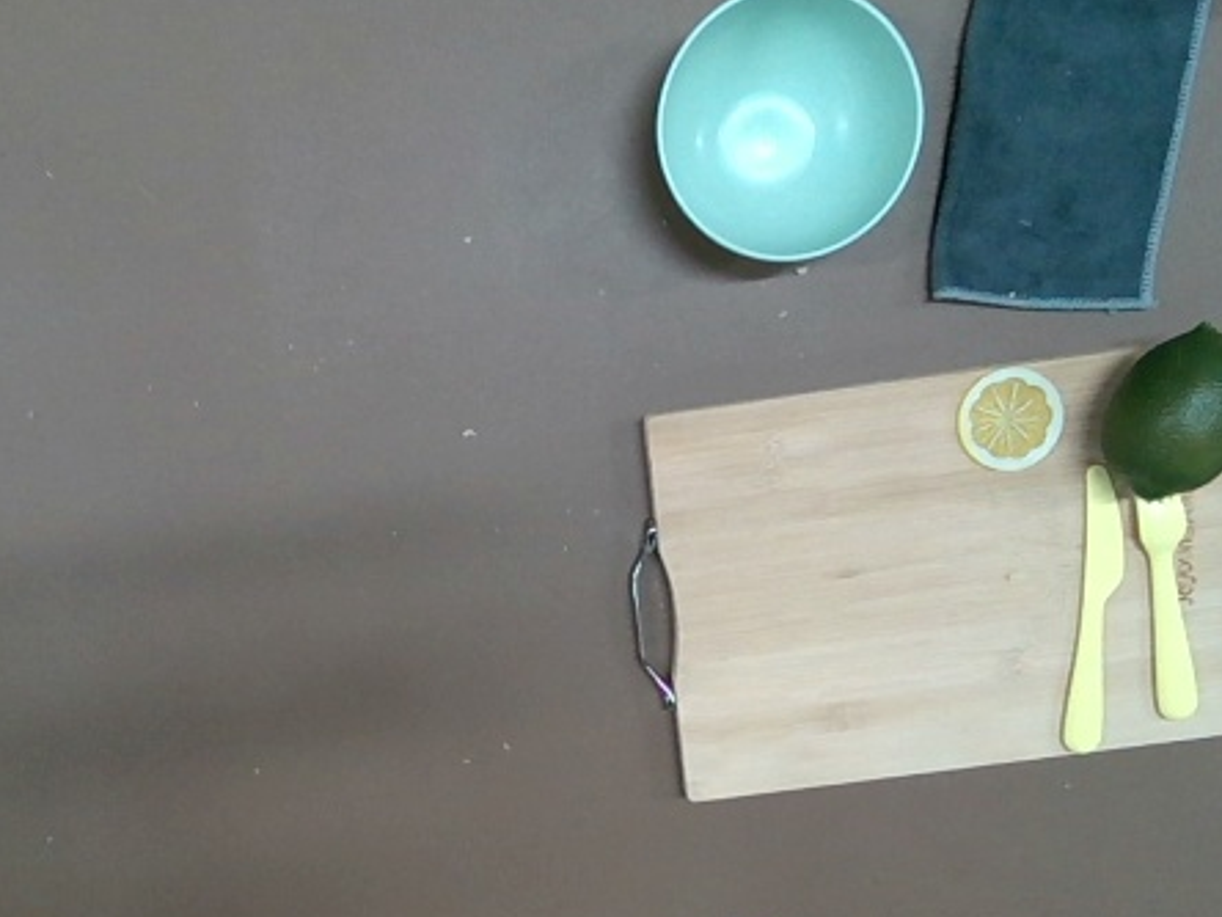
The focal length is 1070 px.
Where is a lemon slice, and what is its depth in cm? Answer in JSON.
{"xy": [1014, 414], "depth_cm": 60.0}
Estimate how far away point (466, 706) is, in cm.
65.4
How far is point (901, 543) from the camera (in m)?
0.618
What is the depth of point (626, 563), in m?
0.632
